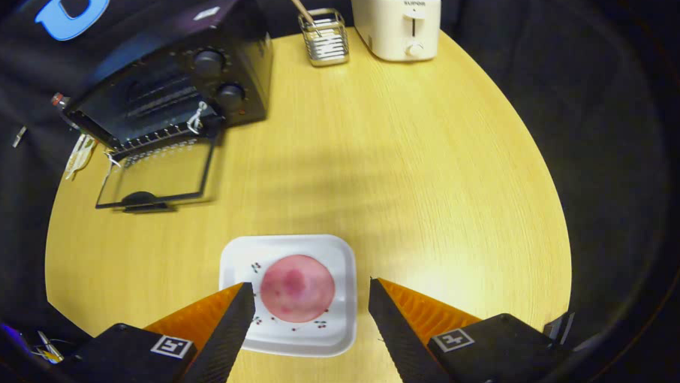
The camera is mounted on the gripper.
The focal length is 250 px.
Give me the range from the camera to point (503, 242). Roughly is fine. 25 centimeters.
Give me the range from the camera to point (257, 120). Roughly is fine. 34 centimeters.
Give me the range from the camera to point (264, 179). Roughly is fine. 31 centimeters.
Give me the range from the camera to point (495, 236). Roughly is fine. 26 centimeters.
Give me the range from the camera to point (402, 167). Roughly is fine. 30 centimeters.
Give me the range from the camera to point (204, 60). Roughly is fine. 20 centimeters.
